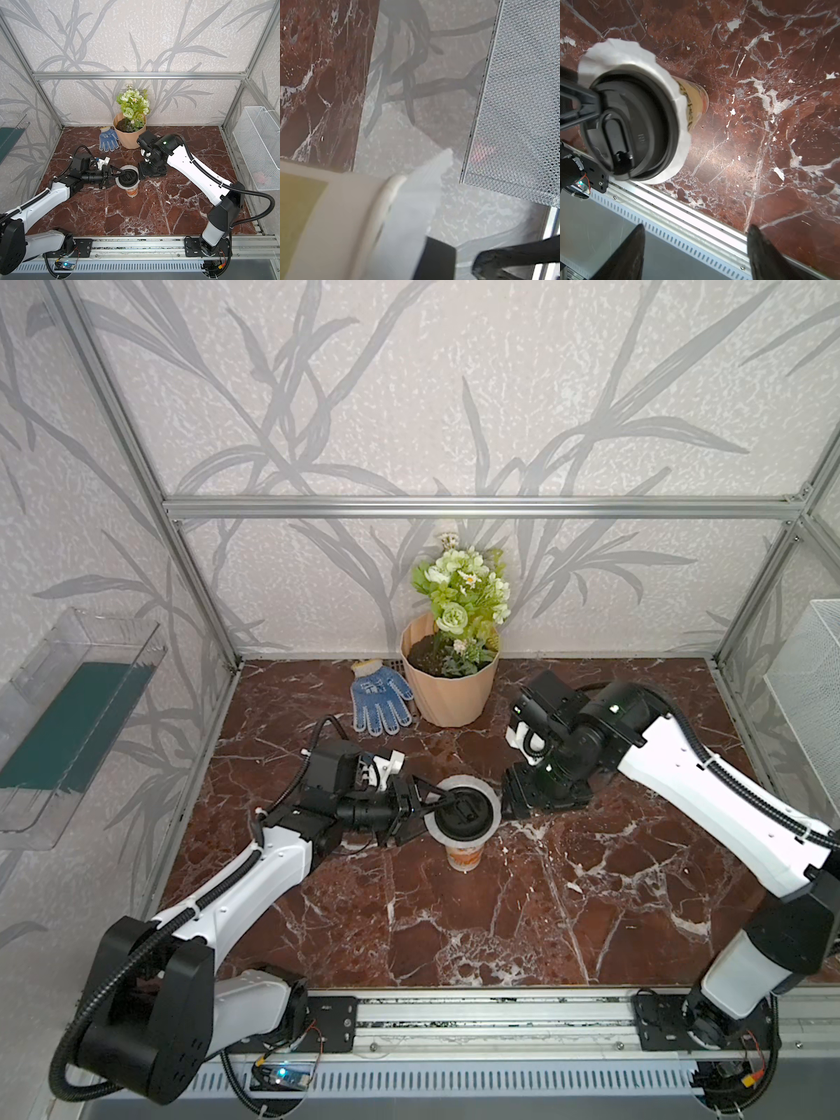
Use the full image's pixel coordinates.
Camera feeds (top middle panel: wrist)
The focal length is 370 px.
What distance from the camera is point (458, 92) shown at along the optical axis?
77.9 cm

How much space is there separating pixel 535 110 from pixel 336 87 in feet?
1.09

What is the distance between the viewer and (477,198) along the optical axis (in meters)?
0.80

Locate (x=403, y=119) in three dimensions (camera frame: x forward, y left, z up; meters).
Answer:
(0.796, 0.041, 0.039)

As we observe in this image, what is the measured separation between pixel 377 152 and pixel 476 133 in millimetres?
226

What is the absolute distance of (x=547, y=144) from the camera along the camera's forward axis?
2.280 feet

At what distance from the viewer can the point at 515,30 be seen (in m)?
0.66

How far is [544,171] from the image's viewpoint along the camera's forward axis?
2.303 ft

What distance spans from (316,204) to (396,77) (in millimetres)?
710

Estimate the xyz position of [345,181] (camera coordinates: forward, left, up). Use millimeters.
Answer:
(98, 20, -10)

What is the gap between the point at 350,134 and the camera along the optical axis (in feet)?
2.22

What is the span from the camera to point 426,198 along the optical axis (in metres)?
0.09

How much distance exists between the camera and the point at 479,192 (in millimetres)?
797

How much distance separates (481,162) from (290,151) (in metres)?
0.37

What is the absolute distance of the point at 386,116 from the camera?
2.620ft

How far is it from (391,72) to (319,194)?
0.71m

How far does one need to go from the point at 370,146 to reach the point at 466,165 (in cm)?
22.0

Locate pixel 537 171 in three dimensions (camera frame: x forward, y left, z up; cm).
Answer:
(70.3, -18.2, -5.0)
